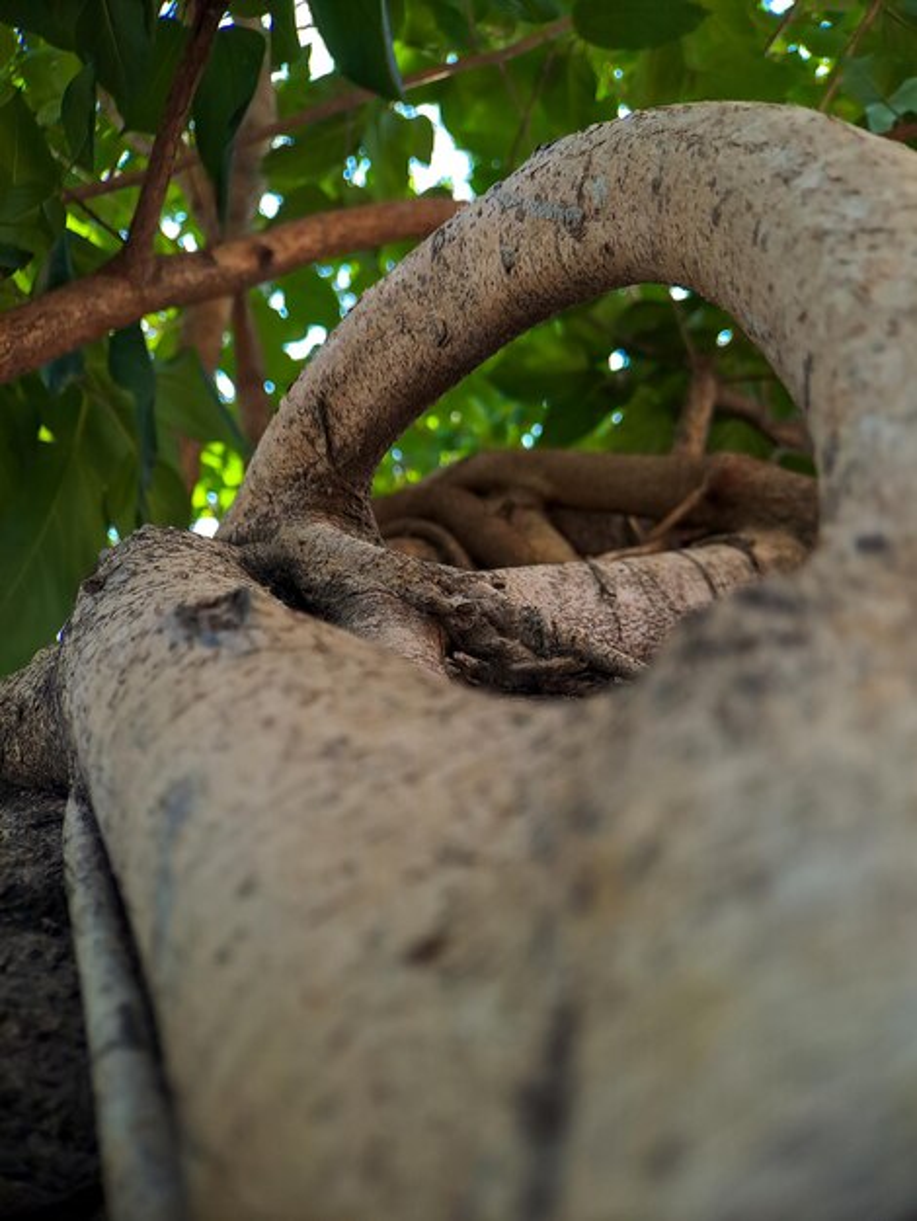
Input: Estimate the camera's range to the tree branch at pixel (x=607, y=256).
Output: The depth of the tree branch at pixel (x=607, y=256) is 758 mm.
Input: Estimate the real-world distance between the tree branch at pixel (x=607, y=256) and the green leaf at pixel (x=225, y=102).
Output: In the real scene, the tree branch at pixel (x=607, y=256) and the green leaf at pixel (x=225, y=102) are separated by 296 mm, point to point.
